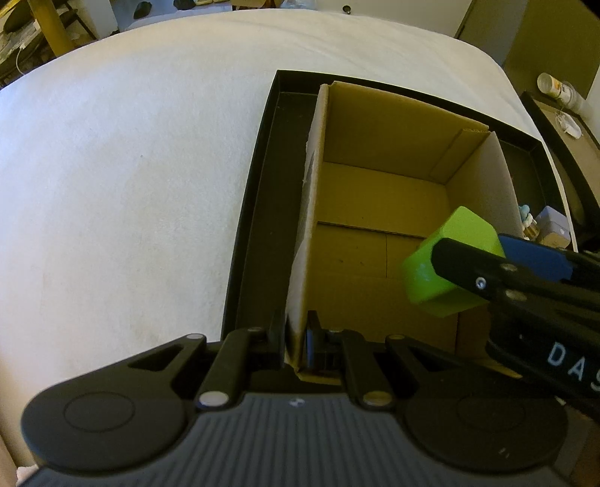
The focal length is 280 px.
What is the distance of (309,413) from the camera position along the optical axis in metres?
0.055

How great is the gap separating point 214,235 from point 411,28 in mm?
541

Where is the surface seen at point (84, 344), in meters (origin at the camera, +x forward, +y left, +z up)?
(0.198, 0.202, -0.089)

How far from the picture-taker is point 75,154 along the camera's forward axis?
0.264m

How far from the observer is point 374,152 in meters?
0.230

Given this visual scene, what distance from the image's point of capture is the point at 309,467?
39 mm

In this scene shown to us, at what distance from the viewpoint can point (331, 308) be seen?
0.207m

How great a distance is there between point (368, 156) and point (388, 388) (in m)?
0.214

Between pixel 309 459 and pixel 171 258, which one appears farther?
pixel 171 258

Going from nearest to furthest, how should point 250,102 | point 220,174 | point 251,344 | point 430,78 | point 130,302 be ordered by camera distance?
point 251,344 < point 130,302 < point 220,174 < point 250,102 < point 430,78

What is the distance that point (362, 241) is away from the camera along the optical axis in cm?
22.4

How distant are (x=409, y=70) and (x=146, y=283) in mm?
445

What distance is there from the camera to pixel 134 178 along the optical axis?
25.4 cm

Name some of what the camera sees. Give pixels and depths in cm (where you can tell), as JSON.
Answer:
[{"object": "white-covered bed", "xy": [131, 169], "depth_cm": 25.8}, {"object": "block", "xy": [429, 278]}]

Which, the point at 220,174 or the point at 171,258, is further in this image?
the point at 220,174

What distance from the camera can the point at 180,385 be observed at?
0.217ft

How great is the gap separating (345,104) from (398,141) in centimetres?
5.9

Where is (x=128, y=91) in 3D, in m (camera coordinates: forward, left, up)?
(0.300, 0.240, 0.229)
